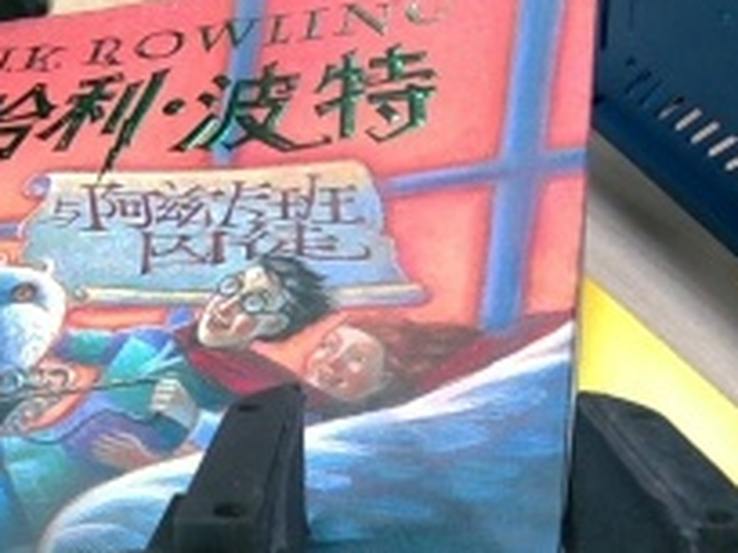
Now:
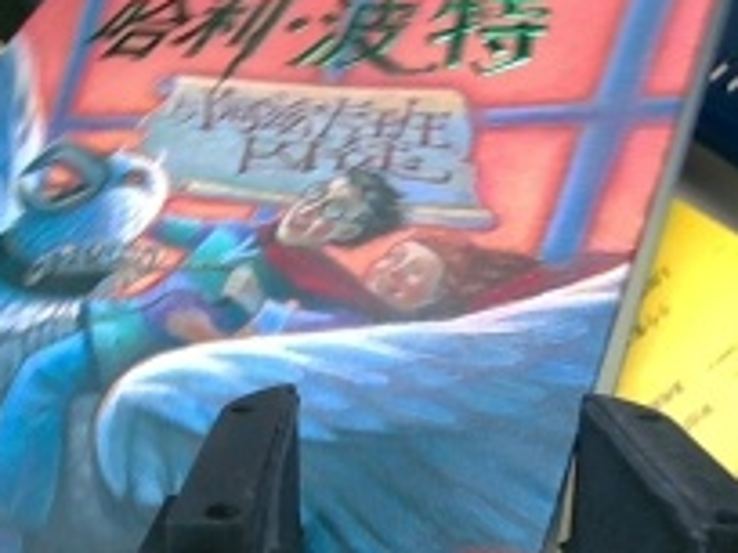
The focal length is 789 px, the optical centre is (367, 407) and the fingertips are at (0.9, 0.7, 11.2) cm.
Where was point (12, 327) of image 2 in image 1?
out of view
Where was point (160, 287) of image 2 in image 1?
[78, 412]
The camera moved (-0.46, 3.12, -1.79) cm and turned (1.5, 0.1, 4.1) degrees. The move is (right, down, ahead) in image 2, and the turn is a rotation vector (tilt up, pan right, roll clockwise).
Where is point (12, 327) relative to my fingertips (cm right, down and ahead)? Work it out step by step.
Same point in image 1: out of view, so can't triangulate
Depth ≈ 13.4 cm
Right of the camera = (x - centre x) * depth / focal length = (12 - 367) * 13.4 / 789 = -6.0 cm
Down from the camera = (y - centre y) * depth / focal length = (327 - 407) * 13.4 / 789 = -1.4 cm
Offset = (right, down, depth) - fingertips = (-6.0, -1.4, 13.4) - (0.9, 0.7, 11.2) = (-6.9, -2.1, 2.2) cm
Would closing now pinch that exact spot? no
